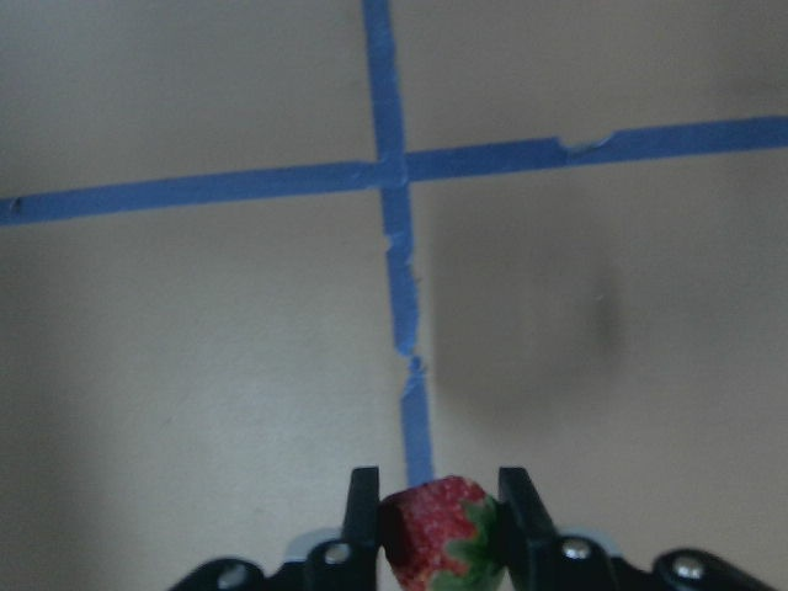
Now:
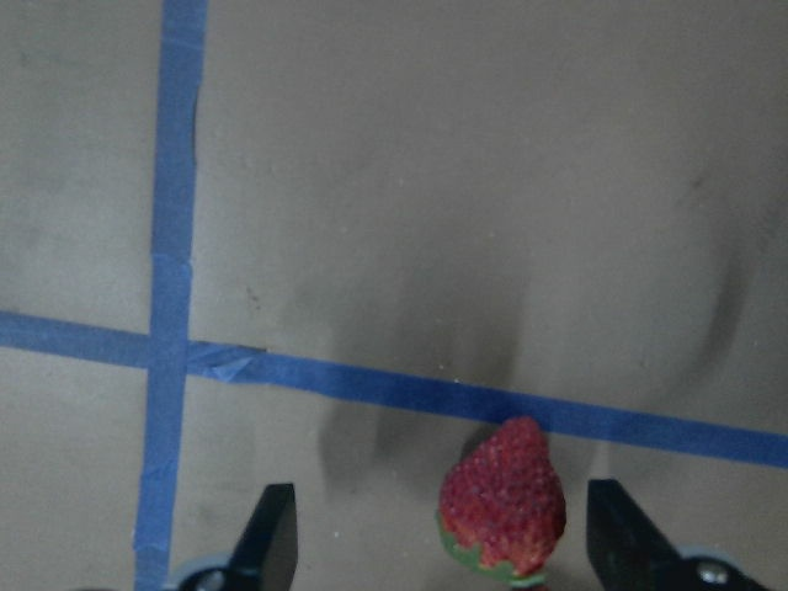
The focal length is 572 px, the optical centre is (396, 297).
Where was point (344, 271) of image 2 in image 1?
out of view
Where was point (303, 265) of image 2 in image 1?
out of view
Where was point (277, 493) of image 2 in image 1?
on the gripper
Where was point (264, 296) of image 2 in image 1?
out of view
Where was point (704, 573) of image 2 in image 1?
on the gripper
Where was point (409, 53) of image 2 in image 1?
out of view
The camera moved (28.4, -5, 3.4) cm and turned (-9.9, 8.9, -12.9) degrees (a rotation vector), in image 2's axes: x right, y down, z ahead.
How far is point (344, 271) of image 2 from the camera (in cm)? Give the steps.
Same point in image 1: out of view, so can't triangulate
Depth by eye ~ 14.3 cm
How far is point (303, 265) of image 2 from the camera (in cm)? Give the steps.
Same point in image 1: out of view, so can't triangulate
Depth by eye ~ 14.3 cm
